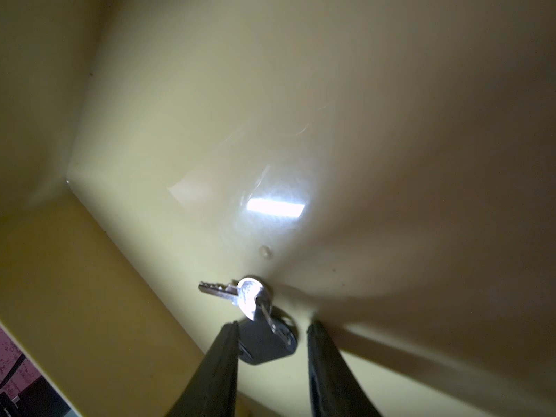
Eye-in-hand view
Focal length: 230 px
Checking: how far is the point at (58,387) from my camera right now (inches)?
3.9 inches
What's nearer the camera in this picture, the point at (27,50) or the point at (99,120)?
The point at (27,50)
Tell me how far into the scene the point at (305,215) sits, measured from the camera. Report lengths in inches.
3.0 inches
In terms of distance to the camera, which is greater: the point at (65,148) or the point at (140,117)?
The point at (65,148)
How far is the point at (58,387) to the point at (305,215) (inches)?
5.0 inches
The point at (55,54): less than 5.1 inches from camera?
Yes
